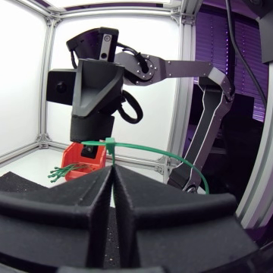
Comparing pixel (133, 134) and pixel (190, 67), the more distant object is pixel (133, 134).
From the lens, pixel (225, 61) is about 2.196 m away.
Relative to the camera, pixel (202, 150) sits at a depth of 0.396 m.
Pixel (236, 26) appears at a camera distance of 1.968 m.
